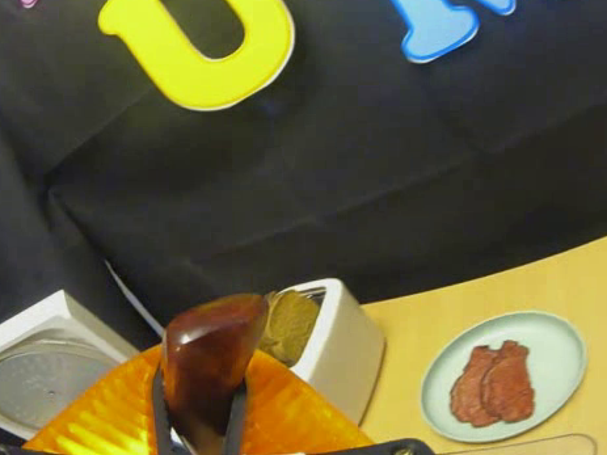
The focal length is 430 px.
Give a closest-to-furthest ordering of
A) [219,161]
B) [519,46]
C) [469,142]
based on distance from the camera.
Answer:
1. [519,46]
2. [469,142]
3. [219,161]

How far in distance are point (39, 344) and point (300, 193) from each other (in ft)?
1.494

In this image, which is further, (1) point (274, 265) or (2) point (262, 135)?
(1) point (274, 265)

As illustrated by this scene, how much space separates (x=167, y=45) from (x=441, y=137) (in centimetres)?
43.9

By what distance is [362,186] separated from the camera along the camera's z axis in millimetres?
632

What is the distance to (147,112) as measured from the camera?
64.6 centimetres

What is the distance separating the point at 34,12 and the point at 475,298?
3.149 feet

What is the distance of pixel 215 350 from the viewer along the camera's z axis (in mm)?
101

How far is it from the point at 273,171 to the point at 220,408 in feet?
1.876

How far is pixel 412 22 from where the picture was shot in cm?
46.9

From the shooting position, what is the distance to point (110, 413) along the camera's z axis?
3.67 inches

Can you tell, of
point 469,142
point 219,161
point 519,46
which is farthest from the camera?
point 219,161

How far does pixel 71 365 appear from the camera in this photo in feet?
1.201

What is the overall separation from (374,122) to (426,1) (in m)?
0.204

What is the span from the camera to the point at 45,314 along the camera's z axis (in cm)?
32.3

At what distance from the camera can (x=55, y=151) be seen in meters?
0.755

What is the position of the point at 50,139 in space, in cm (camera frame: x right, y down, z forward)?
(-52.6, -20.1, 74.2)

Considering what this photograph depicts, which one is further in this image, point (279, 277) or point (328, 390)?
point (279, 277)

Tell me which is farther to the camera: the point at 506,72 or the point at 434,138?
the point at 434,138

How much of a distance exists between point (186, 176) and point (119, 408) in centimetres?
65.1

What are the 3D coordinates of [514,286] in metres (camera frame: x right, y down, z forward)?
(0.316, 0.107, 0.560)

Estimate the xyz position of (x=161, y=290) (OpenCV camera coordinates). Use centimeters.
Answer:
(-31.0, 16.8, 89.7)

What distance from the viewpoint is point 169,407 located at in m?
0.105
